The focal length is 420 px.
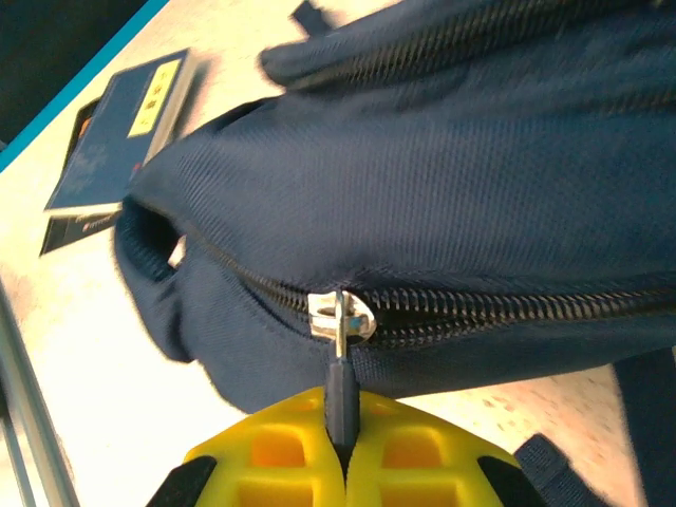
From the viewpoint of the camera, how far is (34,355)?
1.178 ft

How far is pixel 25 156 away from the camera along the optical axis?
0.53m

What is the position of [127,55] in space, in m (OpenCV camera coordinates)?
(-0.281, -0.268, 0.542)

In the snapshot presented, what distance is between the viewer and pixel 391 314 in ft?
0.29

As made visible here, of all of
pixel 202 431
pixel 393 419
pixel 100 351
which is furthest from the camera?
pixel 100 351

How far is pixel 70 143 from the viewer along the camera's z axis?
0.48m

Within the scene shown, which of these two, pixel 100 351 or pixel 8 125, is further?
pixel 8 125

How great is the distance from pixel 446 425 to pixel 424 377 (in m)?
0.04

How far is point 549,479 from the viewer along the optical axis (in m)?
0.18

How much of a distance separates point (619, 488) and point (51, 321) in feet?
1.41

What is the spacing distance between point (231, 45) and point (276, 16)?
5.8cm

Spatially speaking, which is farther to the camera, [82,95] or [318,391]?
[82,95]

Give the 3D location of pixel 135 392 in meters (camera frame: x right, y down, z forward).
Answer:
(-0.148, 0.098, 0.299)

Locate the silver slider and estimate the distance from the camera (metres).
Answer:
(340,315), 0.078 metres

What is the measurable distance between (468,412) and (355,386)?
16.5 cm

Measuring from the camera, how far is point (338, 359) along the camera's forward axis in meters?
0.07

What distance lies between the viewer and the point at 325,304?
8.3 cm

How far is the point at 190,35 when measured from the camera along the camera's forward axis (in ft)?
1.63
